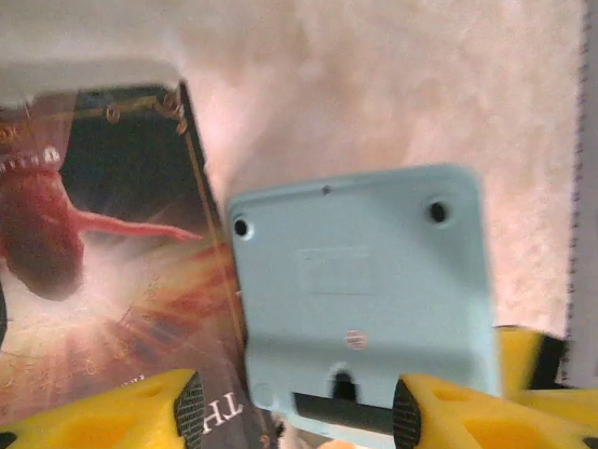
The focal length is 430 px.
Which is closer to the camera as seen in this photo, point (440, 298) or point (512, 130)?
point (440, 298)

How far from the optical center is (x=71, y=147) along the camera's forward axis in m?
0.162

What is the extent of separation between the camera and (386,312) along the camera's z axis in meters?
0.164

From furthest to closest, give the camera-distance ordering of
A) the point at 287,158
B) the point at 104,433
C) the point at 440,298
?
1. the point at 287,158
2. the point at 440,298
3. the point at 104,433

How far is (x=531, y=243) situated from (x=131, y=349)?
0.379 metres

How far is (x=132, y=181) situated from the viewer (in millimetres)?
177

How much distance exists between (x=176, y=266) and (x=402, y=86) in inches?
7.56

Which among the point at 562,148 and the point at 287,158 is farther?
the point at 562,148

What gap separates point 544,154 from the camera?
41.3cm

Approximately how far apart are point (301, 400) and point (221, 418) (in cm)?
4.7

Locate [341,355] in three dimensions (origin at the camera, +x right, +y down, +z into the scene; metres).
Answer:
(0.018, 0.056, 0.179)

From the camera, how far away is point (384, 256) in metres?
0.159

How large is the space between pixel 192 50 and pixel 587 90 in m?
0.520

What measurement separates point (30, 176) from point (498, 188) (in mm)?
344

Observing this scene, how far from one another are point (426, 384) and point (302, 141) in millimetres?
179

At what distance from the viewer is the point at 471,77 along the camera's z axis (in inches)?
13.09

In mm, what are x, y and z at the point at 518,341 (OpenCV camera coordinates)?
(102, 54, 195)

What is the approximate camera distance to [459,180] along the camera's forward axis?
0.139m

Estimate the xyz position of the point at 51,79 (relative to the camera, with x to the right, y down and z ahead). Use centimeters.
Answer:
(-9.8, -5.7, 16.7)

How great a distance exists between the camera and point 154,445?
0.064m

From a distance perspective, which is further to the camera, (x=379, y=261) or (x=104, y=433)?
(x=379, y=261)

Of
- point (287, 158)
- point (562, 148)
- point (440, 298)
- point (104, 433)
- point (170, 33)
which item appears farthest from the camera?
point (562, 148)

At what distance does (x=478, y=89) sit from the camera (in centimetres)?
34.0
